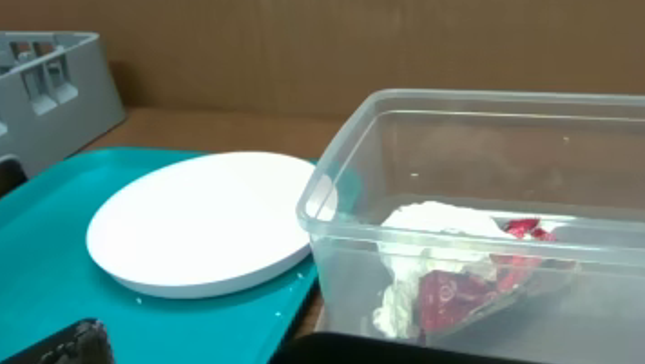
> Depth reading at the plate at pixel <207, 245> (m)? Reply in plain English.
The plate at pixel <207, 245> has a depth from the camera of 0.456 m.
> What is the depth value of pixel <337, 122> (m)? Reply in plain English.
Looking through the camera, pixel <337, 122> is about 0.662 m away.
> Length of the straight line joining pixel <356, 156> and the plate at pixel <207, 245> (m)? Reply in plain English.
Going straight from pixel <356, 156> to the plate at pixel <207, 245> covers 0.146 m.
